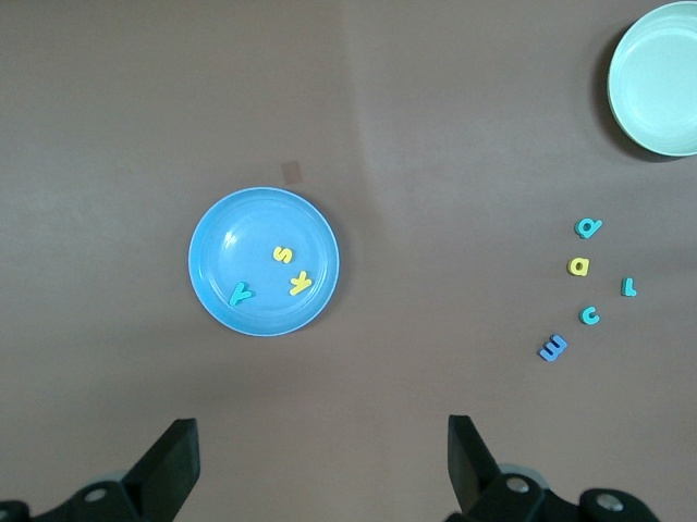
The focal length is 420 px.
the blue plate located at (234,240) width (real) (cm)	19.9
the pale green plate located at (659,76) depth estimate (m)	0.564
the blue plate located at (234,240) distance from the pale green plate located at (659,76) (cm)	61.3
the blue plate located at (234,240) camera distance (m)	0.570
